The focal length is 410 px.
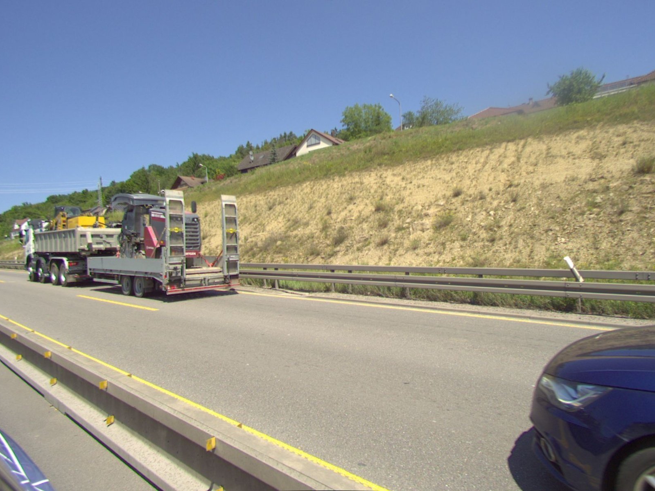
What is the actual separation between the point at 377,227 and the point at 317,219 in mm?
5080

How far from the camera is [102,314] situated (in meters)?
9.87

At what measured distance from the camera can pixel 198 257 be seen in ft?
36.6

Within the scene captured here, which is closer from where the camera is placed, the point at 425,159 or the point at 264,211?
the point at 425,159

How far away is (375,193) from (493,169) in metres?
6.24

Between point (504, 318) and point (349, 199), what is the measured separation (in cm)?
1591

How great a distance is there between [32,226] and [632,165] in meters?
27.4

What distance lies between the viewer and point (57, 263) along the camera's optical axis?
18.4 metres

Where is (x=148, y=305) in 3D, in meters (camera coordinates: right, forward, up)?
(-5.05, 11.59, -1.63)

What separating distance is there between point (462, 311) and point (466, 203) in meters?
9.64

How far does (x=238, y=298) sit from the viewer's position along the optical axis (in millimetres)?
12411

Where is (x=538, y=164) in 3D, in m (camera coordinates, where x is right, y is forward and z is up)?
(9.24, 17.78, 3.46)

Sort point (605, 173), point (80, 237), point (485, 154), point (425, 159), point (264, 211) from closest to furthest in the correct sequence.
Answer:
point (605, 173), point (80, 237), point (485, 154), point (425, 159), point (264, 211)

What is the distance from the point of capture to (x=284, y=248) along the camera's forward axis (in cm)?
2143

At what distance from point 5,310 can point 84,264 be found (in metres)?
5.76

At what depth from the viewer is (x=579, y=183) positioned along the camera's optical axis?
15245 mm

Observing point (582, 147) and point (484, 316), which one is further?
point (582, 147)

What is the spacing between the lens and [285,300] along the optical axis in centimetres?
1185

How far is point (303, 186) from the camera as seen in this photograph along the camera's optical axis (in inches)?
1164

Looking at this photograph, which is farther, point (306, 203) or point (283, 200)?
point (283, 200)

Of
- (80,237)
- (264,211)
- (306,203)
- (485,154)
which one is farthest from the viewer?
(264,211)

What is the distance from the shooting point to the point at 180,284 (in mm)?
10930

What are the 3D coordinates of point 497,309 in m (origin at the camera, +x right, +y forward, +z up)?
(3.72, 8.93, -1.35)
